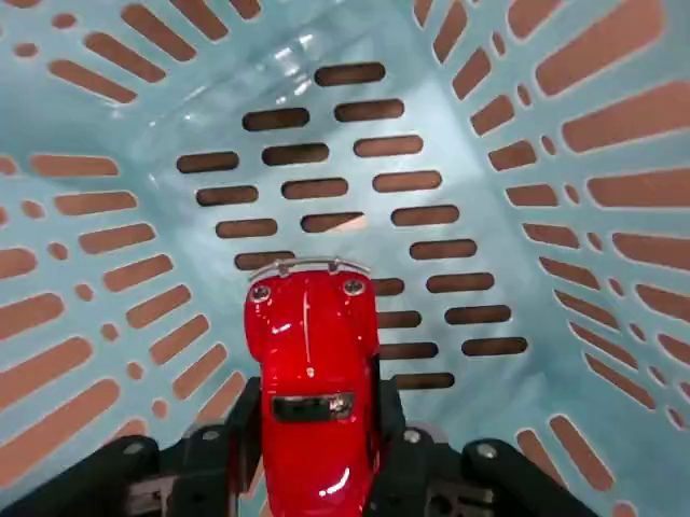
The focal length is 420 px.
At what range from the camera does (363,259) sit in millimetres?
243

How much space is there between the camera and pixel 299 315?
131 millimetres

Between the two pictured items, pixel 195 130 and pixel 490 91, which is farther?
pixel 195 130

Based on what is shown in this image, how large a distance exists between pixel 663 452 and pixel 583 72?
15.2cm

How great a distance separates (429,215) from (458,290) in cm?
4.6

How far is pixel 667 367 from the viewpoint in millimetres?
146

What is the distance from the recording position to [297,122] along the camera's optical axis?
0.232 metres

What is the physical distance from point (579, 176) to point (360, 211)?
0.122m

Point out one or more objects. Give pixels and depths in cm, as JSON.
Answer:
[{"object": "red toy car", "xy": [309, 371], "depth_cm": 12.3}]

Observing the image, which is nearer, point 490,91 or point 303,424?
point 303,424

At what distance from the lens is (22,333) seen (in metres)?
0.140

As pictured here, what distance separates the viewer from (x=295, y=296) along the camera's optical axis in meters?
0.134

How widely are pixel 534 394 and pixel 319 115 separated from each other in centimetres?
20.2

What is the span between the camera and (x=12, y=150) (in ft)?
0.546

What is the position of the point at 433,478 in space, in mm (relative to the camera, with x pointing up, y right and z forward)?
(-48, 20, 93)

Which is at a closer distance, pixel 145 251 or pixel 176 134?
pixel 145 251

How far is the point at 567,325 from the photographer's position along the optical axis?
0.733 ft

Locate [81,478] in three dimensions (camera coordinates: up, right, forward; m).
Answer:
(-0.047, -0.058, 0.090)
